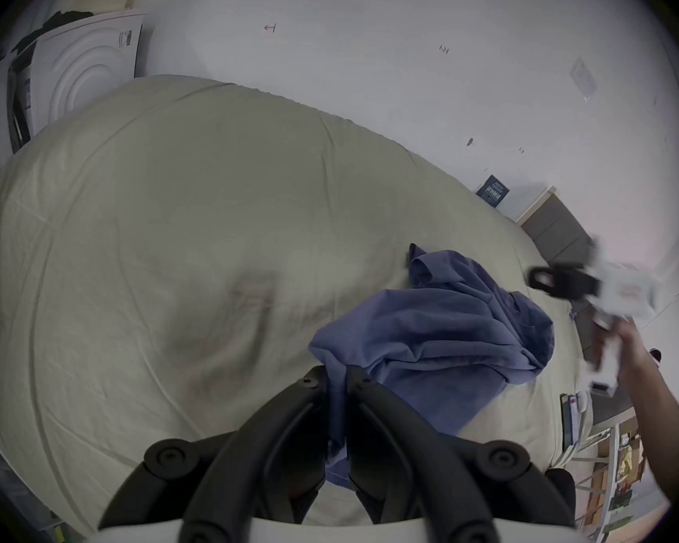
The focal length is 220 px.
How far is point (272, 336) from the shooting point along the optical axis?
187mm

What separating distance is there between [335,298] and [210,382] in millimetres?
148

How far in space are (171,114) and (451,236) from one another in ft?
2.271

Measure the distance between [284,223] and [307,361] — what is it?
16.7 centimetres

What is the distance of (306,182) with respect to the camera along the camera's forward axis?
1.120ft

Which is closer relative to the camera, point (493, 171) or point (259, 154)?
point (259, 154)

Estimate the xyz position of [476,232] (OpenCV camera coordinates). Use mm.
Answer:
(390, -109, 557)

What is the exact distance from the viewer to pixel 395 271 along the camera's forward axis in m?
0.303

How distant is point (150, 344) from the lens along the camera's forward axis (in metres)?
0.134

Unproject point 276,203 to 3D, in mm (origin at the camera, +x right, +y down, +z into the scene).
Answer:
(-85, -91, 284)

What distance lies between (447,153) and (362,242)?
0.892 meters

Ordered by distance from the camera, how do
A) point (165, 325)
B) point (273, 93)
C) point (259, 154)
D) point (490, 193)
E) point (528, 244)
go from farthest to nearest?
point (490, 193), point (528, 244), point (273, 93), point (259, 154), point (165, 325)

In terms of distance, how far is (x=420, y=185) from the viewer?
1.850ft

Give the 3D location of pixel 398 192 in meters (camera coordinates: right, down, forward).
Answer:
(0.129, -0.173, 0.464)

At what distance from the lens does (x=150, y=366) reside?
125 mm

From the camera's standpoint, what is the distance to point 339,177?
1.304ft

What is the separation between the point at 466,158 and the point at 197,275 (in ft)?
3.767

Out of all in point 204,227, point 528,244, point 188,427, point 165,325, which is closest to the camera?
point 188,427

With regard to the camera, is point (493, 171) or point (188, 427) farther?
point (493, 171)

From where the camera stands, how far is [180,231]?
20.2cm

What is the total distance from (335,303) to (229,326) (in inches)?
4.28

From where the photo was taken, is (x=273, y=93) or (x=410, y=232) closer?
(x=410, y=232)

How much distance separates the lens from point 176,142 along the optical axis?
278 millimetres
